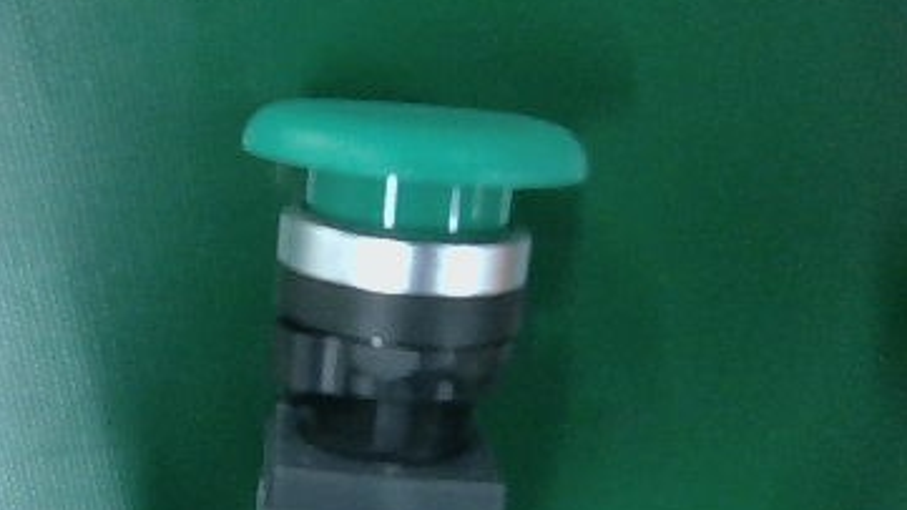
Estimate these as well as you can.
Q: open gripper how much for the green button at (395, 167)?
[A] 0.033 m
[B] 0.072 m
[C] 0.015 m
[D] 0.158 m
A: C
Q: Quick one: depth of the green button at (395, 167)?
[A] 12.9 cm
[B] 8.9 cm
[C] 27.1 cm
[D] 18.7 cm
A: A
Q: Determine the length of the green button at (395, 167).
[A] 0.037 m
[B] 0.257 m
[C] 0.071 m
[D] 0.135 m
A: A
